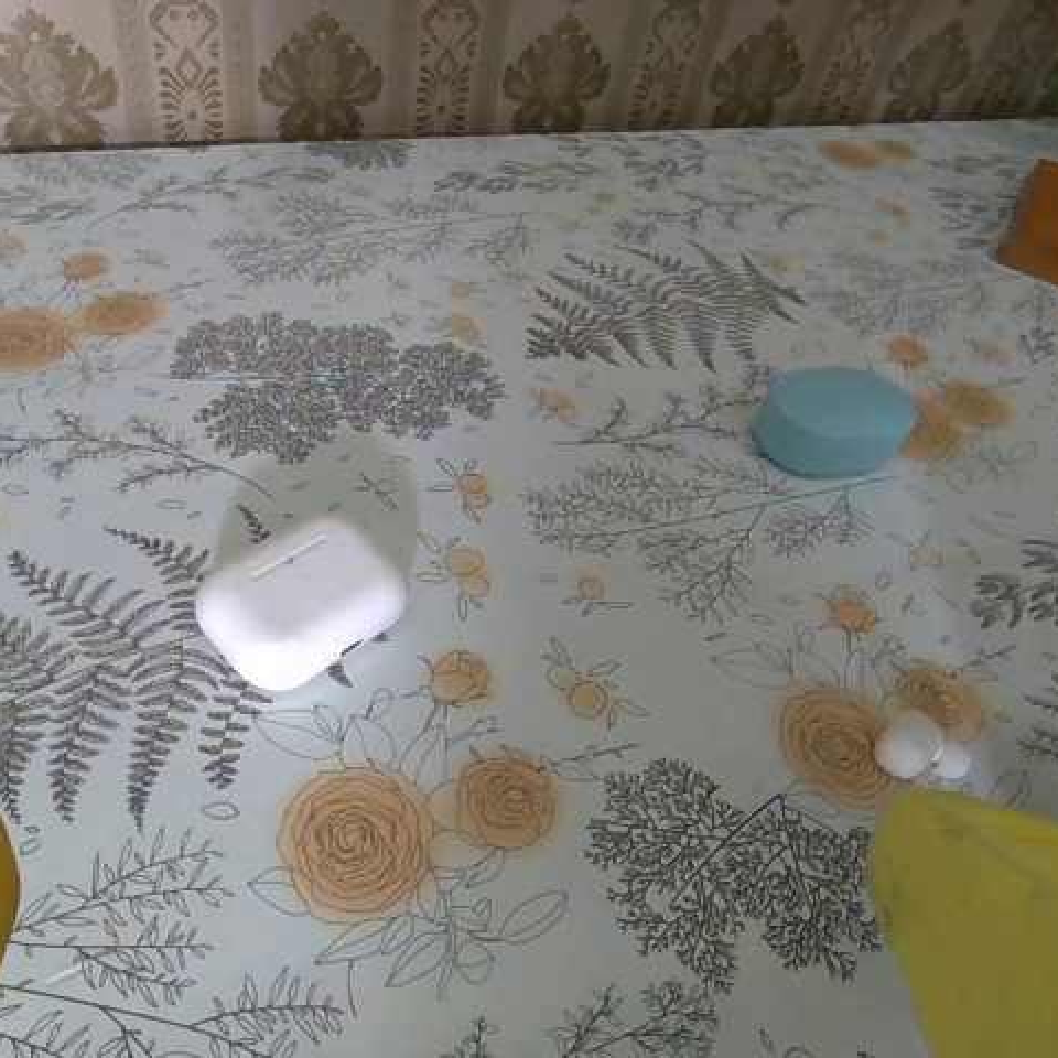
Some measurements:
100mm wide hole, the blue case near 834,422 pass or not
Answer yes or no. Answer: Yes.
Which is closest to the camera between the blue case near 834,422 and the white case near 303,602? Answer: The white case, by the look of it.
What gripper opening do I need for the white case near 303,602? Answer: 2.2in wide.
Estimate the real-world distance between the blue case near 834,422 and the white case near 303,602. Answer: approx 8.3in
